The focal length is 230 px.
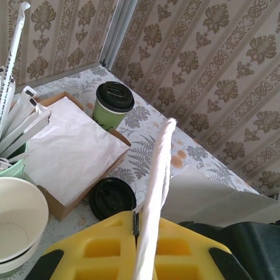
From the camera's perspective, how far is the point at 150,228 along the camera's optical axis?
7.1 cm

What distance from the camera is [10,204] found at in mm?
279

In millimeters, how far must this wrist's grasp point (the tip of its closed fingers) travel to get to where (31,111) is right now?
235

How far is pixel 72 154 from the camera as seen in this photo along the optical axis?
1.459ft

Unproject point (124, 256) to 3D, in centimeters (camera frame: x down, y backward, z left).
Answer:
(3.1, -6.1, 0.4)

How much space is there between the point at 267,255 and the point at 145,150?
47.2cm

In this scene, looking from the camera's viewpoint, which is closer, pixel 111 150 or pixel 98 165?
pixel 98 165

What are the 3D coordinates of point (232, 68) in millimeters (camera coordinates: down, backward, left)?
(-196, -628, -254)

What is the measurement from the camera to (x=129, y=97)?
0.51 m

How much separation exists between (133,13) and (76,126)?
440 millimetres

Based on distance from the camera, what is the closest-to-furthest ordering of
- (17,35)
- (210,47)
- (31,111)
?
(17,35) → (31,111) → (210,47)

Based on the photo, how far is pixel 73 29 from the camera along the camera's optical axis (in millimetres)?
608

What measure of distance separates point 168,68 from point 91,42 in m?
0.26

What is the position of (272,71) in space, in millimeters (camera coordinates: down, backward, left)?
(-174, -584, -336)

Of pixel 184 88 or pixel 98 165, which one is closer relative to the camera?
pixel 98 165

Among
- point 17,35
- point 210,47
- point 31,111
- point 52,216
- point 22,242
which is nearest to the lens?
point 17,35

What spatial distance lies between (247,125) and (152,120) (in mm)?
278

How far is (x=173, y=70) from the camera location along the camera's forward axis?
2.369 ft

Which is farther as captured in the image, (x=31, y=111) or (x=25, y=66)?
(x=25, y=66)

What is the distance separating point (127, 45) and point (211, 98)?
33.6 cm

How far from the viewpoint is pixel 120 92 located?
50.7 cm

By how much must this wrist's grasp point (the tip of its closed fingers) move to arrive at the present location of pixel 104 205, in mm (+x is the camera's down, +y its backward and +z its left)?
(90, -336, 67)

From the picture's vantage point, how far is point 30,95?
27.4 centimetres

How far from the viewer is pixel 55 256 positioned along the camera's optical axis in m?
0.06

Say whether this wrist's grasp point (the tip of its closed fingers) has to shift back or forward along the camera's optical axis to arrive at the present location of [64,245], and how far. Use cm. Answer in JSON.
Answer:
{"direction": "back", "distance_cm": 2.8}

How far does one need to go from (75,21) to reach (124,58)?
0.776 feet

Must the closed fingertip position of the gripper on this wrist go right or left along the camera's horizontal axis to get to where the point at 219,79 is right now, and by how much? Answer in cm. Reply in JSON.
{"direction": "right", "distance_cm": 23.0}
